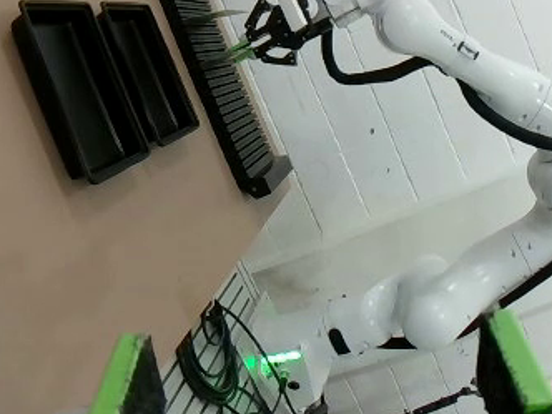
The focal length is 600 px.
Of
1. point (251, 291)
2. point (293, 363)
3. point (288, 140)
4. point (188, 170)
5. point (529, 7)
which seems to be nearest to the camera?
point (188, 170)

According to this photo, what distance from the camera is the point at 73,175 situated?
1.847ft

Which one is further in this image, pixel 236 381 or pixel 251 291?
pixel 251 291

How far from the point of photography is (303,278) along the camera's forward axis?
2.300 meters

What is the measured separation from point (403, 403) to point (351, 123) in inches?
45.50

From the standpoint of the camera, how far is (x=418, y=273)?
105.5 cm

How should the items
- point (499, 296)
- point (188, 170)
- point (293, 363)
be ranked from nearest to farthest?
point (188, 170) → point (499, 296) → point (293, 363)

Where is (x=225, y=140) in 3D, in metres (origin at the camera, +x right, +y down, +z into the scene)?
(-0.082, -0.105, 0.955)

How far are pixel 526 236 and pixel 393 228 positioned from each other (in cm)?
121.3

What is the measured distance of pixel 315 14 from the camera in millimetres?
904

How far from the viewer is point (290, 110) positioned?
7.212 ft

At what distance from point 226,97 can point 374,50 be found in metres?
1.209

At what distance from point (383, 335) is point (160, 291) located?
54.9cm

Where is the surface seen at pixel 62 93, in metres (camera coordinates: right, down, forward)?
(-0.224, -0.113, 0.591)

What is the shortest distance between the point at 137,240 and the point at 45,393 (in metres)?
0.236

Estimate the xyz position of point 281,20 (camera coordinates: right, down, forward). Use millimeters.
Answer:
(7, -300, 940)

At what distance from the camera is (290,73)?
2161 millimetres

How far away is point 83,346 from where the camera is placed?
0.498 metres

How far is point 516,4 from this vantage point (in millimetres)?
1923

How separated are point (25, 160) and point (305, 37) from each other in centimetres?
56.1

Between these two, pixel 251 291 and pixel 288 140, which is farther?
pixel 288 140

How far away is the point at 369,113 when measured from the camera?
6.989 feet

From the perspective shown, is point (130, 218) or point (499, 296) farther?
point (499, 296)
